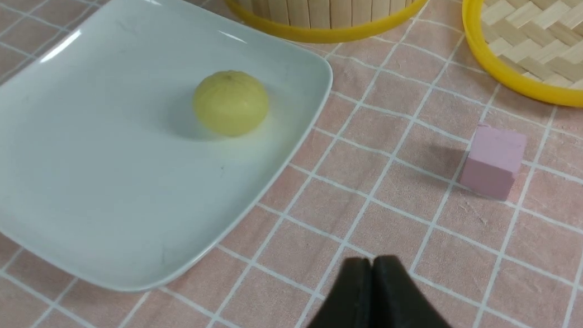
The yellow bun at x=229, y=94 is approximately 2.1 inches in width.
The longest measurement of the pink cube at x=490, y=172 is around 1.9 inches.
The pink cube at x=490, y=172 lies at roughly 13.4 inches from the camera.
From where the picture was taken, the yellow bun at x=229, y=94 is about 14.3 inches away.
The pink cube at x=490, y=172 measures 1.3 inches across.
